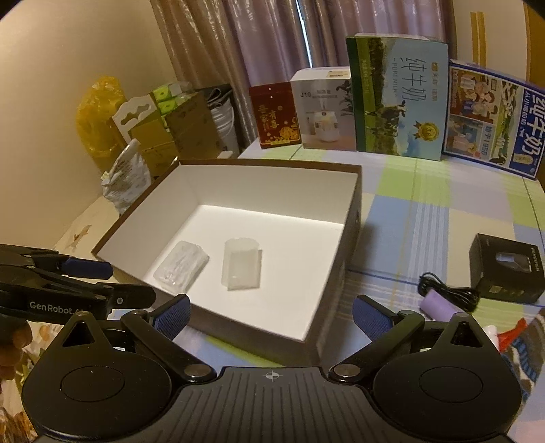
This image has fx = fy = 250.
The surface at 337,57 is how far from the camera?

Close to 111.0 cm.

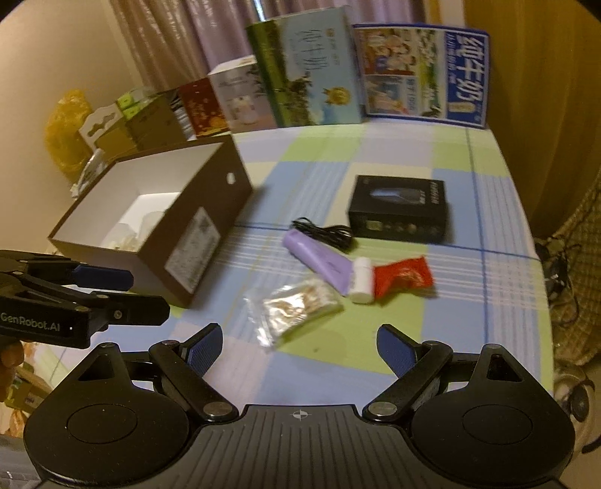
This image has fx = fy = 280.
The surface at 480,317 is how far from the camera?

Close to 25.9 cm.

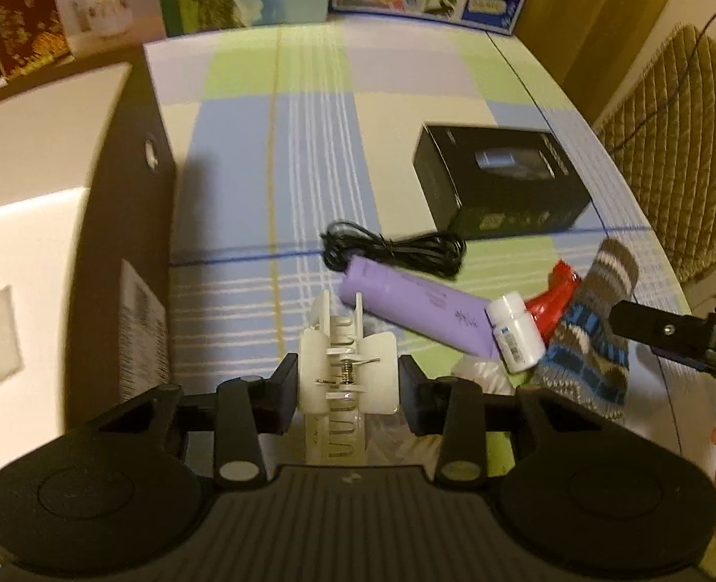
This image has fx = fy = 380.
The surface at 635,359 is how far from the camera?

Close to 24.6 cm.

